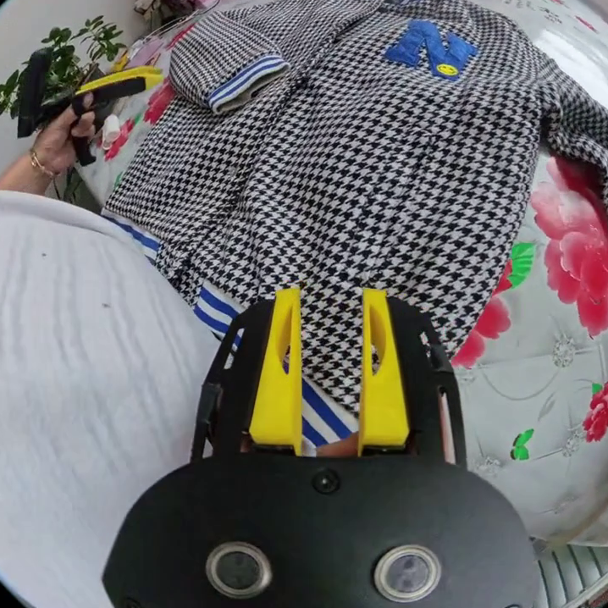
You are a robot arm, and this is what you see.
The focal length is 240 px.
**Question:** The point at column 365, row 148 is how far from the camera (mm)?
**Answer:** around 203 millimetres

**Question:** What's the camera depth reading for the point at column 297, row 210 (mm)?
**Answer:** around 245 millimetres

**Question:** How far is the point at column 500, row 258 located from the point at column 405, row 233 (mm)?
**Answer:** around 95 millimetres

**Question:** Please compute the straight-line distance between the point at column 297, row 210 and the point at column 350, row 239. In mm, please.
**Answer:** around 70 millimetres

